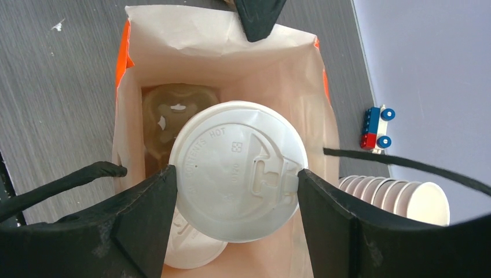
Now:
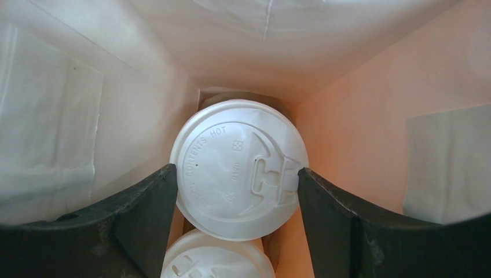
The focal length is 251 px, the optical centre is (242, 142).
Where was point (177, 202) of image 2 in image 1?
moved
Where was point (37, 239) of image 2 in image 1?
on the gripper
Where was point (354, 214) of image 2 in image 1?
on the gripper
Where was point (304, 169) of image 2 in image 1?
on the gripper
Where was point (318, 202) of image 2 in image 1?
on the gripper
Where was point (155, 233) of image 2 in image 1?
on the gripper
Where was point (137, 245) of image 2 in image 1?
on the gripper
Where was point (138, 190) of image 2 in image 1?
on the gripper
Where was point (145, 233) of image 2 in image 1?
on the gripper
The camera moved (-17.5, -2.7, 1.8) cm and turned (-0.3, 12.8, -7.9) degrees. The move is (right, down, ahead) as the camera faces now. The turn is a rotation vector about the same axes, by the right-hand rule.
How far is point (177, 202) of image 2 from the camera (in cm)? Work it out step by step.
Same point in image 1: it moved, so can't triangulate
Estimated depth ≈ 14.7 cm
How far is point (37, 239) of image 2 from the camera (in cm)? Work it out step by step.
Same point in image 1: it moves with the camera, so can't triangulate
Estimated depth ≈ 4.7 cm
